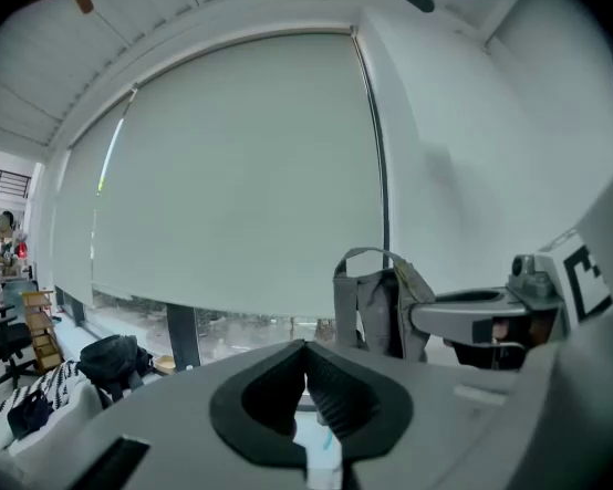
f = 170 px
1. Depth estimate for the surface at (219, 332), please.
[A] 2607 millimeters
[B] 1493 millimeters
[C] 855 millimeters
[C]
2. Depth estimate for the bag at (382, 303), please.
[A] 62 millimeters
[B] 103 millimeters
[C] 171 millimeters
[C]
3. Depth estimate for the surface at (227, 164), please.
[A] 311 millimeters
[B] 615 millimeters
[B]
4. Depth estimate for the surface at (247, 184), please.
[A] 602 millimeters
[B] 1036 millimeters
[A]
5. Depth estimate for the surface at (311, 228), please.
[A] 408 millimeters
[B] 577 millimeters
[B]
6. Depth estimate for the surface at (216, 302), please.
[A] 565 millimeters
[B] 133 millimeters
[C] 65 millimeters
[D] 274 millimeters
[A]
